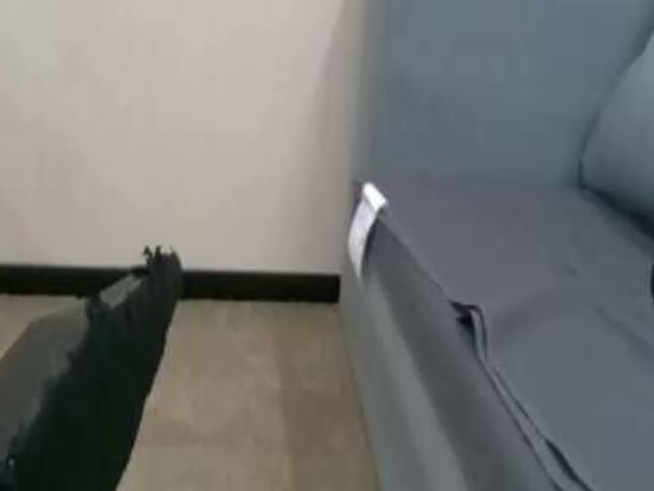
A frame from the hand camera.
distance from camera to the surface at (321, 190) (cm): 119.0
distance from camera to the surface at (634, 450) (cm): 39.0
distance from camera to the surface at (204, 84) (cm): 109.4
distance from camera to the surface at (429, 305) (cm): 60.3
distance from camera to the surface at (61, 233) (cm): 112.1
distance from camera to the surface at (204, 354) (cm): 105.7
